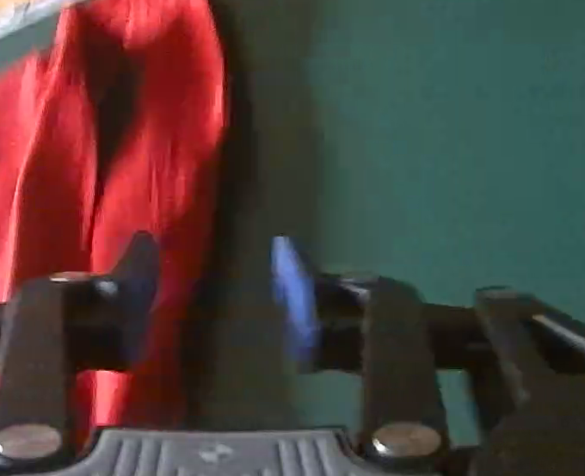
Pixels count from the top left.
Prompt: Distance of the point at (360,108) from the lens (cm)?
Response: ~28.9 centimeters

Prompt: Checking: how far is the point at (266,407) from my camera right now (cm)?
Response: ~22.7 centimeters

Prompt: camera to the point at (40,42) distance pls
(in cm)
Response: ~43.1 centimeters

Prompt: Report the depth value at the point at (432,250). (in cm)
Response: ~23.8 centimeters

